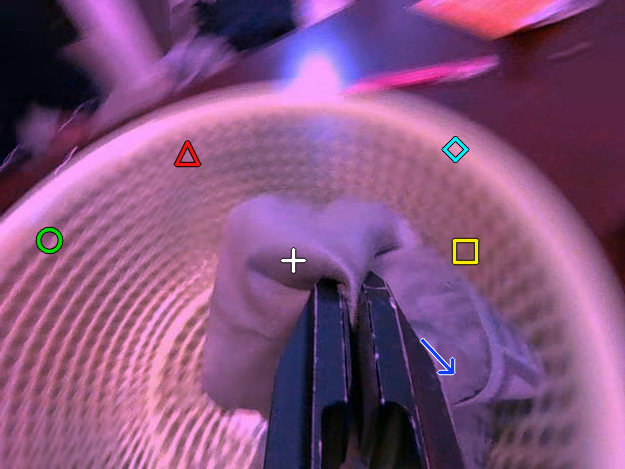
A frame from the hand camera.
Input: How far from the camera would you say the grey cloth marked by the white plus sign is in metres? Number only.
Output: 0.103
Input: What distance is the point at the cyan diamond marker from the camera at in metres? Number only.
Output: 0.180
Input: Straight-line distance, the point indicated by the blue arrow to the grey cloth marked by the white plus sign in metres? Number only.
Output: 0.054
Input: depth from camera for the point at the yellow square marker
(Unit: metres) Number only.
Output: 0.181
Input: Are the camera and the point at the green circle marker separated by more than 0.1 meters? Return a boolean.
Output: true
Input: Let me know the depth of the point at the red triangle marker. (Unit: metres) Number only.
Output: 0.245
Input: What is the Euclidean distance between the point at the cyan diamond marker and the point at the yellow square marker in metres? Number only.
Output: 0.046
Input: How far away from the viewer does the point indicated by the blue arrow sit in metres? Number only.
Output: 0.110
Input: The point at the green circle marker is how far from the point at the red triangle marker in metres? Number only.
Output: 0.092
